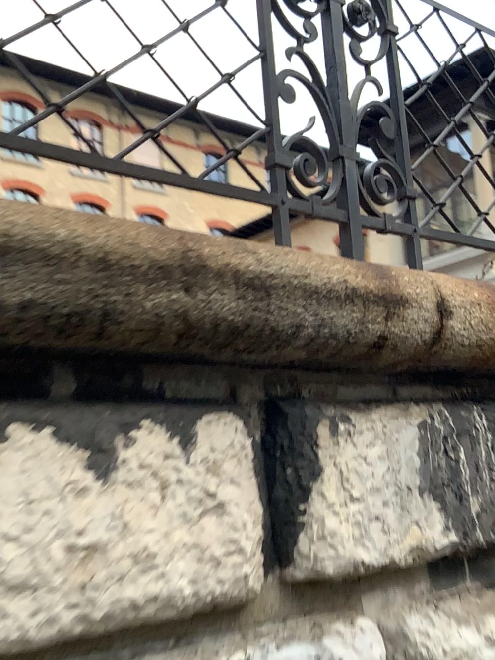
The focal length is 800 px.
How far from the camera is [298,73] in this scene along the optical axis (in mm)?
1730

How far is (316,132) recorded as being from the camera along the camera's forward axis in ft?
5.73

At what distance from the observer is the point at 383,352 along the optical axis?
1475 millimetres

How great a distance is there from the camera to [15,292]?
1.00 m

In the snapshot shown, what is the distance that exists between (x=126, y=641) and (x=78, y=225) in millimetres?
619

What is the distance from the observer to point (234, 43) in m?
1.62

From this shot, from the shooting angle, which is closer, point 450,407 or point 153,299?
point 153,299

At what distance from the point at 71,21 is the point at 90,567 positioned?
3.02ft

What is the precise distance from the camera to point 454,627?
59.2 inches

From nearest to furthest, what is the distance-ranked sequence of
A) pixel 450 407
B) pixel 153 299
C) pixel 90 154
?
pixel 153 299
pixel 90 154
pixel 450 407

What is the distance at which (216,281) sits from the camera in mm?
1194

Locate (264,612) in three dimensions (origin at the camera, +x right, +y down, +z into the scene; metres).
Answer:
(0.03, 0.48, 1.35)

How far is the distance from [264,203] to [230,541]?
2.21 ft

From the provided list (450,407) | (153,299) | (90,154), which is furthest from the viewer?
(450,407)

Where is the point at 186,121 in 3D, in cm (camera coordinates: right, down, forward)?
(-11, -39, 150)

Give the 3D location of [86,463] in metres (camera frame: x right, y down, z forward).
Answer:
(-0.23, 0.19, 1.12)

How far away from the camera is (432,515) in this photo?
1553mm

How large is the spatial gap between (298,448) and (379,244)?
0.58m

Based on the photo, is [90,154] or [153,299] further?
[90,154]

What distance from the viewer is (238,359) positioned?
1334 millimetres

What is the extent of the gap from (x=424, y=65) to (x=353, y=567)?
1.29 meters

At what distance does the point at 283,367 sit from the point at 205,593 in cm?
42
